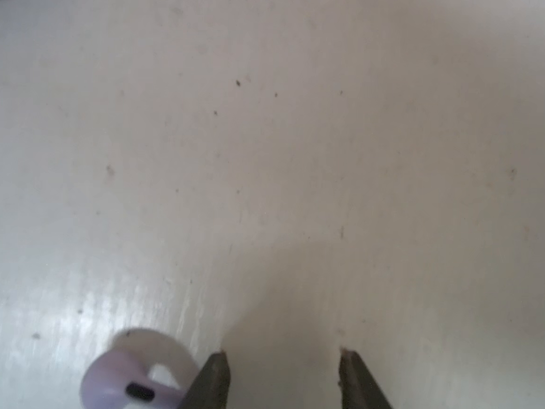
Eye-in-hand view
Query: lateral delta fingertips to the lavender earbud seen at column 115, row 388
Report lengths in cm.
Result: 4.8 cm to the left
